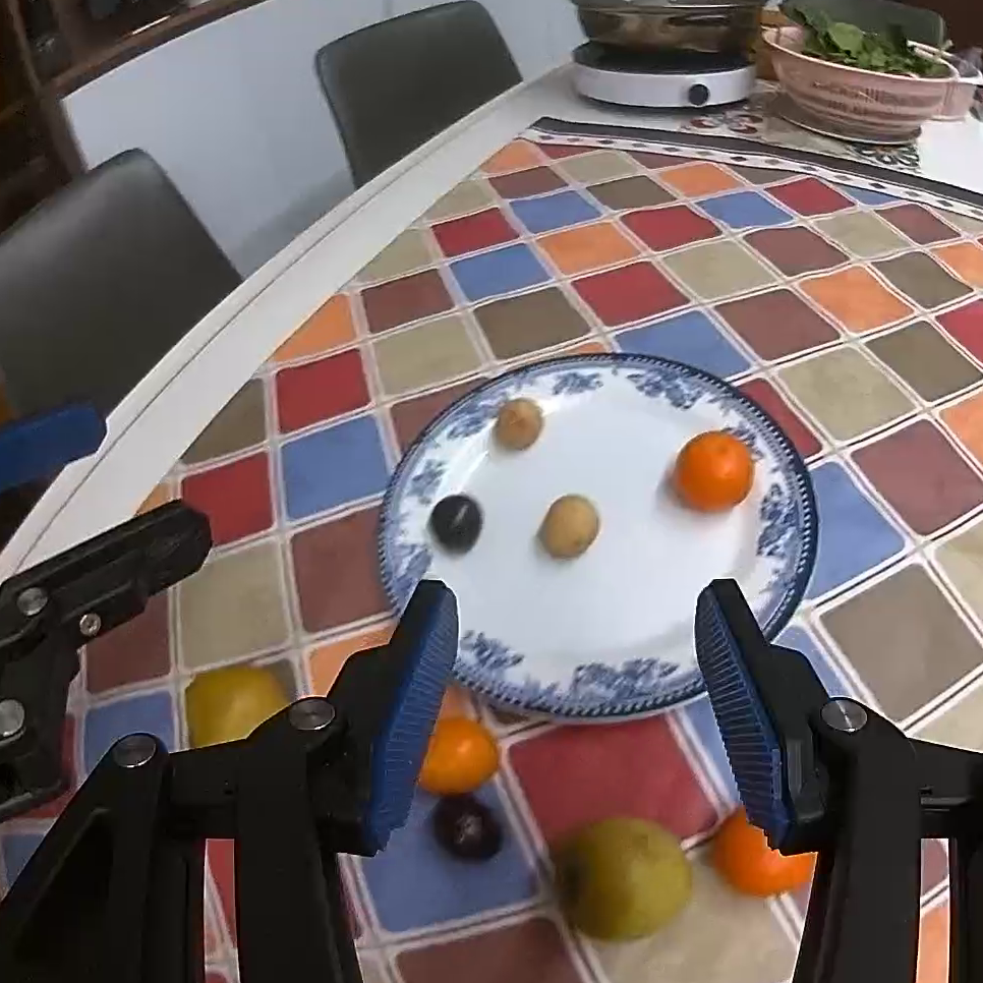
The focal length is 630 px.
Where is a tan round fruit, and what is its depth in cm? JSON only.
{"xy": [567, 526], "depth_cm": 29.0}
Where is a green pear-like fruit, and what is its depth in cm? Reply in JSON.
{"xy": [623, 877], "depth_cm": 16.5}
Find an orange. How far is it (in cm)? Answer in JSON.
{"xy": [711, 470], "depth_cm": 29.8}
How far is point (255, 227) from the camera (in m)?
1.032
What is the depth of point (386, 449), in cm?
36.5
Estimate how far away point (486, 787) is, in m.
0.230
